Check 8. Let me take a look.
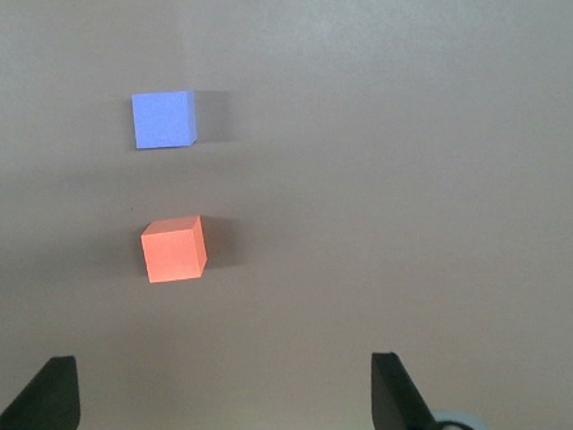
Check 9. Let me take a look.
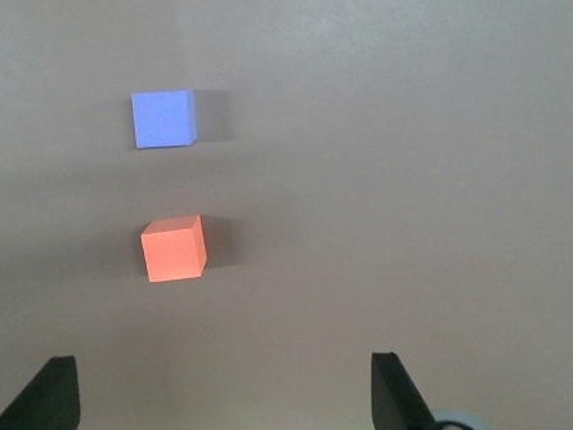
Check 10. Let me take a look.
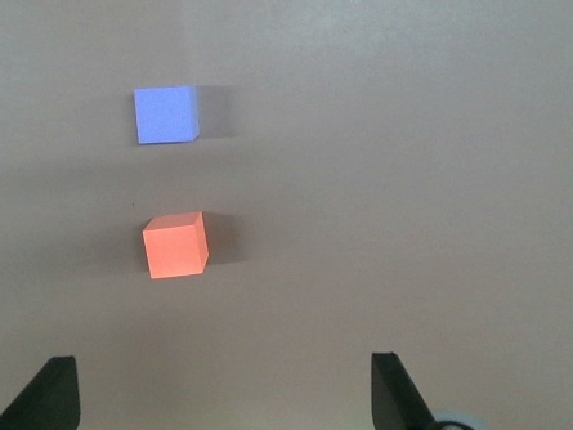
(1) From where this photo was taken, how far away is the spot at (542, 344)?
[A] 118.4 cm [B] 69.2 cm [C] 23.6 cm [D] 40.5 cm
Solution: [B] 69.2 cm
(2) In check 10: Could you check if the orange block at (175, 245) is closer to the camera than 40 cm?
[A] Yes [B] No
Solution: [B] No
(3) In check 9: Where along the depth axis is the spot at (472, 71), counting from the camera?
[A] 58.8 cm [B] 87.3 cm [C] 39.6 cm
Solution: [A] 58.8 cm
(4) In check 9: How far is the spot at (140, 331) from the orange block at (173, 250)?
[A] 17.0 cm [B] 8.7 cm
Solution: [A] 17.0 cm
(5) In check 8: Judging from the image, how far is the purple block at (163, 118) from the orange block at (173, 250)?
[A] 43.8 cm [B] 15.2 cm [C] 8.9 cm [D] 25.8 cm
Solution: [B] 15.2 cm
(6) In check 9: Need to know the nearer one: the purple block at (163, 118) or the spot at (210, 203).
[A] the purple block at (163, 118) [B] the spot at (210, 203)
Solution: [A] the purple block at (163, 118)
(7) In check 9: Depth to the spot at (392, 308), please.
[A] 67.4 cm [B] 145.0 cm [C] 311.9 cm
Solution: [A] 67.4 cm
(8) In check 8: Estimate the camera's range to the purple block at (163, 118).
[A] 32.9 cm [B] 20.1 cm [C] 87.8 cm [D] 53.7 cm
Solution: [D] 53.7 cm
